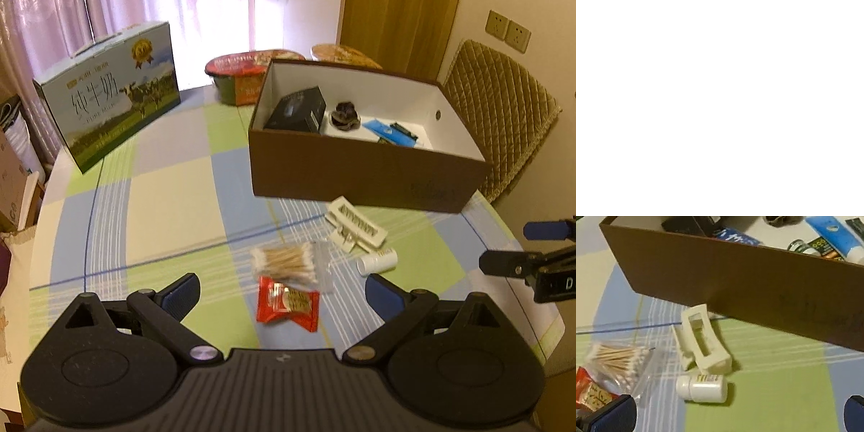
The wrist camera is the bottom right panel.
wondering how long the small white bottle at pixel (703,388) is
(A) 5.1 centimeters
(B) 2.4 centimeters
(A) 5.1 centimeters

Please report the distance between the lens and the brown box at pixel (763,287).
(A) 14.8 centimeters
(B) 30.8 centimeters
(B) 30.8 centimeters

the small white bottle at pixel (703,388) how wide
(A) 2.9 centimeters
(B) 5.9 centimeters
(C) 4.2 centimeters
(A) 2.9 centimeters

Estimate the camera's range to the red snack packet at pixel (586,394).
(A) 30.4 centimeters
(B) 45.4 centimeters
(A) 30.4 centimeters

